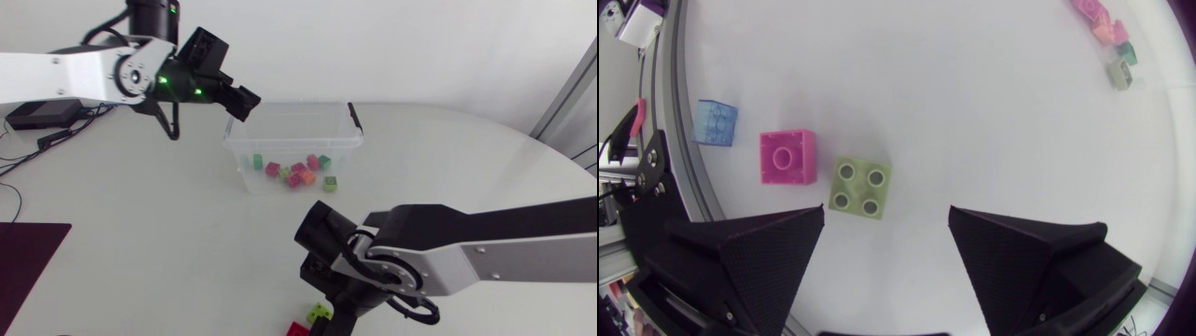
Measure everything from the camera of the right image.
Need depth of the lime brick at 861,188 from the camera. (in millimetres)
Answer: approximately 112 millimetres
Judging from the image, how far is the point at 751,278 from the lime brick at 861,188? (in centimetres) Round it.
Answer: approximately 7 centimetres
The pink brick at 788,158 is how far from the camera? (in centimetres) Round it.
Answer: approximately 11 centimetres
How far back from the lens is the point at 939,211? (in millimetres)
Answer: approximately 132 millimetres
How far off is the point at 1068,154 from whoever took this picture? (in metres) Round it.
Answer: approximately 0.13 metres
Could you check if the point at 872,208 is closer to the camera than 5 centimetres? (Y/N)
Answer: N
